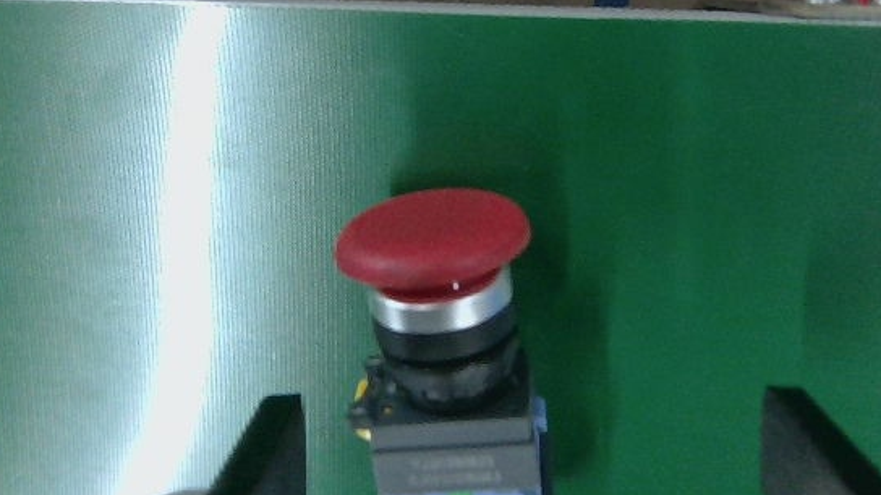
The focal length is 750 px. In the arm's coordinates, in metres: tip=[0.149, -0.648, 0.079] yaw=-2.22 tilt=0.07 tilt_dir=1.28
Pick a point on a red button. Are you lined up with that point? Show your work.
Red button: at (439, 243)
Where the gripper would land: (528, 408)
Error right in the picture ≈ -0.017 m
Error up in the picture ≈ 0.040 m
Picture right, in the arm's axes = (cos(yaw), sin(yaw)) = (cos(-2.22), sin(-2.22)) = (-0.605, -0.797)
Picture up, in the arm's axes = (-sin(yaw), cos(yaw)) = (0.797, -0.605)
Move = error right × picture right + error up × picture up = -0.017 × (-0.605, -0.797) + 0.040 × (0.797, -0.605) = (0.042, -0.011) m
Goal = tip + move = (0.149, -0.648) + (0.042, -0.011) = (0.191, -0.659) m
Distance to move = √(0.042² + (-0.011)²) = 0.043 m
Lined up (within 0.02 m)? 0.043 ≥ 0.02, so no
